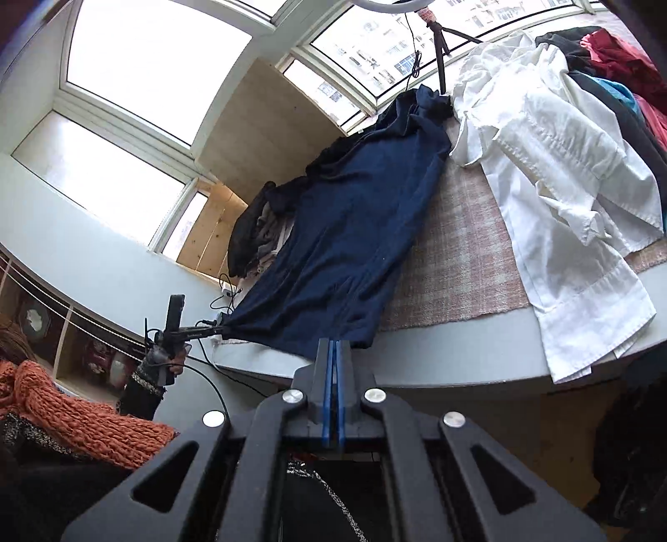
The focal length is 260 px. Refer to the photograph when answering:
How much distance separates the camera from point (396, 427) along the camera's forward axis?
58mm

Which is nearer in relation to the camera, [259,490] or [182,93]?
[259,490]

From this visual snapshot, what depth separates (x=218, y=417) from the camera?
61 mm

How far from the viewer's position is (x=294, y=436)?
61mm

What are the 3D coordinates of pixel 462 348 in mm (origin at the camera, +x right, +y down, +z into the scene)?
(94, 50, 168)

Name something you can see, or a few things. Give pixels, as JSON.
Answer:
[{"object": "white shirt", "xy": [563, 200]}]

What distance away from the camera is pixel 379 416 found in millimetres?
66

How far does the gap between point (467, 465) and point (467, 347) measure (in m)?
0.140

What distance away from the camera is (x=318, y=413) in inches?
2.72

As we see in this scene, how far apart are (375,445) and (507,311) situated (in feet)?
0.490

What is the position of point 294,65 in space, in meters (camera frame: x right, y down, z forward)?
(-0.121, -0.647, 0.571)

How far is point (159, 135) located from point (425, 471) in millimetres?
1085

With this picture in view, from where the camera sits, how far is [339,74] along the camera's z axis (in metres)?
0.562

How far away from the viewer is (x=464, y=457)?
0.149 feet

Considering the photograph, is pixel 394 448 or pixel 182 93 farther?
pixel 182 93

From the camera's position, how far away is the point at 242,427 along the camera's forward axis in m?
0.062

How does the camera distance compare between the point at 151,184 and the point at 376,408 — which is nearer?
the point at 376,408

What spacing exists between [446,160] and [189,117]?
2.878 feet
